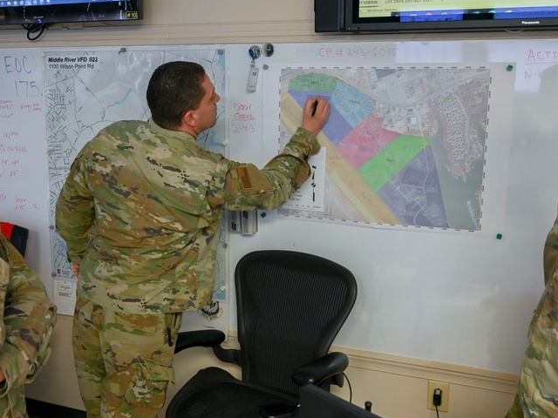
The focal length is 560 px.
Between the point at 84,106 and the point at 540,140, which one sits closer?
the point at 540,140

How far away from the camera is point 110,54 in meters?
2.46

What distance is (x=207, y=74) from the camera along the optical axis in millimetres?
2319

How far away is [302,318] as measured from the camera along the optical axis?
2164 millimetres

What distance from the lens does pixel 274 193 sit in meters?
2.02

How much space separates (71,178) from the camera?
2.09 m

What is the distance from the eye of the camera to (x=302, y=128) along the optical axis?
2.17 m

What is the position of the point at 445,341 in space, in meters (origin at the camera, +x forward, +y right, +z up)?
(2.15, 0.64, -0.51)

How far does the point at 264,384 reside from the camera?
226 cm

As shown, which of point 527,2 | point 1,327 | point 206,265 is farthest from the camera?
point 206,265

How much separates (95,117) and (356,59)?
122 cm

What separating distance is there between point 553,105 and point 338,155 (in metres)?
0.76

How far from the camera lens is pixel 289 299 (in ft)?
7.21

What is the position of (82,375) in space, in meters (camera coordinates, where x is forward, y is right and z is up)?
(2.30, -0.82, -0.69)

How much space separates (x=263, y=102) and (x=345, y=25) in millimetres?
448

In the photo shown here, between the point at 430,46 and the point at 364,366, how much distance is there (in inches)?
50.0

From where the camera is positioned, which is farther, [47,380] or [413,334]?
[47,380]

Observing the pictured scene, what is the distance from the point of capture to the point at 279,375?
7.30ft

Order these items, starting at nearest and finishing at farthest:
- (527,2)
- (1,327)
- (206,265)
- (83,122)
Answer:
(1,327), (527,2), (206,265), (83,122)

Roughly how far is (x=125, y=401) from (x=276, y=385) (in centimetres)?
59

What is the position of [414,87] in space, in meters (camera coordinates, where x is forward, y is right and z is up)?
(2.05, 0.49, 0.44)

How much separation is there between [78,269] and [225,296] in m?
0.64

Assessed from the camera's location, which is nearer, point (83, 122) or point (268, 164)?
point (268, 164)
